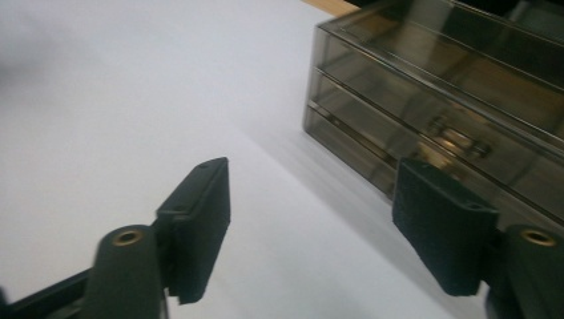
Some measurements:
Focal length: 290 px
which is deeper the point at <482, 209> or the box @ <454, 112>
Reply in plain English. Farther: the box @ <454, 112>
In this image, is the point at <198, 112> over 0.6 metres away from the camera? No
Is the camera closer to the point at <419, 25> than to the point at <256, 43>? Yes
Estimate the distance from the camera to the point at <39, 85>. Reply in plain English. I'd say 0.308 metres.
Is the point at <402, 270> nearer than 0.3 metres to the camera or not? Yes
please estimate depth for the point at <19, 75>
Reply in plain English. 0.318 metres from the camera.
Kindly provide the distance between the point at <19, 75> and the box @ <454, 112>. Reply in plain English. About 0.423 metres apart.
